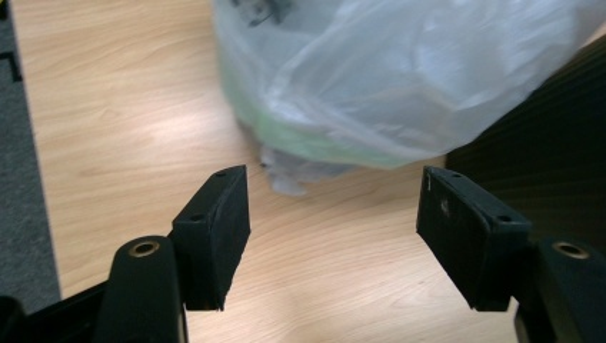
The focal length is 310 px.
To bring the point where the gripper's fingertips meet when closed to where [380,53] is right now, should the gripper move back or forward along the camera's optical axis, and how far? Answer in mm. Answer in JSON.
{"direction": "forward", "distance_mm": 68}

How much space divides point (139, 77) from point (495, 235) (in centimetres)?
37.9

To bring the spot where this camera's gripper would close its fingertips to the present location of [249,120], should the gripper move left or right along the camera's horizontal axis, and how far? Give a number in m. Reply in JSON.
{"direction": "left", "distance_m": 0.052}

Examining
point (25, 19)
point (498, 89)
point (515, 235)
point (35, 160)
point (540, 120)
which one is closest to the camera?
point (515, 235)

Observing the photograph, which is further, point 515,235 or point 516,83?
point 516,83

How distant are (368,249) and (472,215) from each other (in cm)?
28.7

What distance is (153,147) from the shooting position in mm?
338

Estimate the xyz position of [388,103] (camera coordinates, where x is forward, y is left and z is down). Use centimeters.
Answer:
(20.8, -5.6, -4.6)

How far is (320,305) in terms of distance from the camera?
0.335 meters

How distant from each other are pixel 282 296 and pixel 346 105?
0.727 feet

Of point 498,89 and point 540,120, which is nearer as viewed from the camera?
point 498,89

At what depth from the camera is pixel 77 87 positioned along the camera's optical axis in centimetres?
33.7

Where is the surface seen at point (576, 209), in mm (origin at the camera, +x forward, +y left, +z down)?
(213, -189, 25)

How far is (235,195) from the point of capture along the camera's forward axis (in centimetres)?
8.9

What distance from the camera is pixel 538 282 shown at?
6.1 cm

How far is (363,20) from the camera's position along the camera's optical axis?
0.174m

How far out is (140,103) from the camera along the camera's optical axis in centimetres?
34.3

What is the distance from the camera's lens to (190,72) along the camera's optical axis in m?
0.354

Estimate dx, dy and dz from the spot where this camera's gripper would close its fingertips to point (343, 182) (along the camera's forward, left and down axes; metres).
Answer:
(0.244, -0.036, 0.004)

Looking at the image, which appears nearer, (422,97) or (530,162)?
(422,97)

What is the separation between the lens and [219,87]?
0.356 metres

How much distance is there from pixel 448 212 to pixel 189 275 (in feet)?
0.228

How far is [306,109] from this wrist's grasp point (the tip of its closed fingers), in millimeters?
118

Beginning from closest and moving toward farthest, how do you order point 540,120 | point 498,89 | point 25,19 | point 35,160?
1. point 498,89
2. point 540,120
3. point 25,19
4. point 35,160

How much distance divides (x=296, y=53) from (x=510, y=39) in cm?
12.3

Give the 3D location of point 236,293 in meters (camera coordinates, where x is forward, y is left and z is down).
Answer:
(0.327, 0.071, 0.128)

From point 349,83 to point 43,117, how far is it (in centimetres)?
33.4
